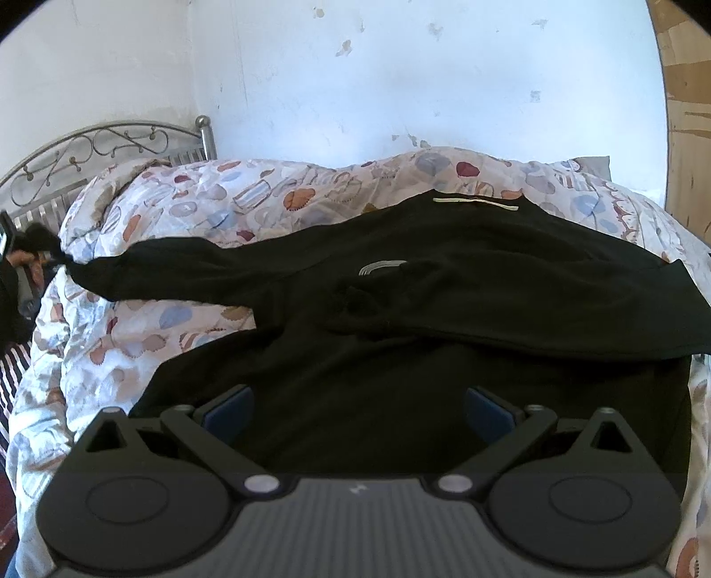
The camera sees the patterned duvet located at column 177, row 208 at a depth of fifty-six centimetres.
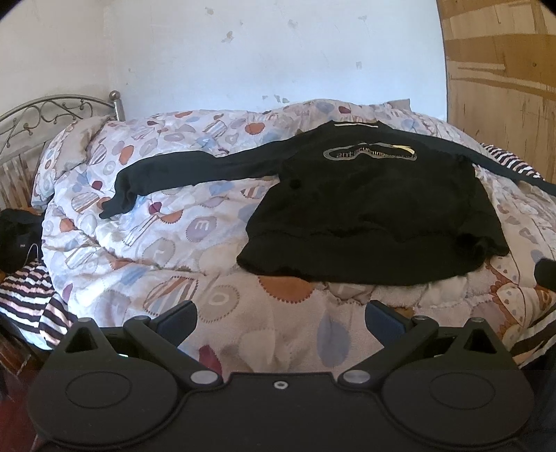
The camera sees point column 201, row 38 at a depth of one hundred twenty-three centimetres.
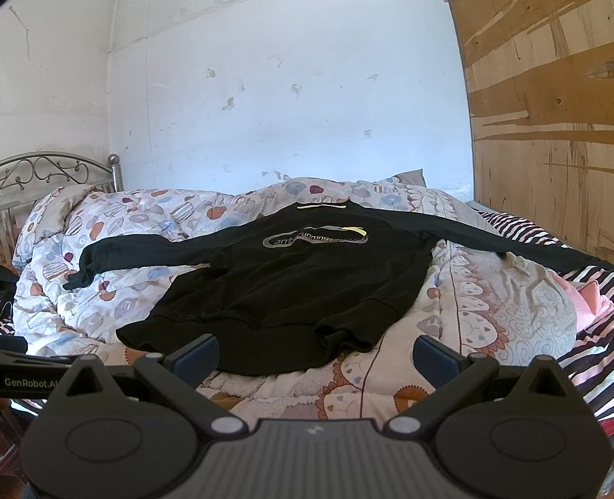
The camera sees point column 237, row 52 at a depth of one hundred fifty-one centimetres.
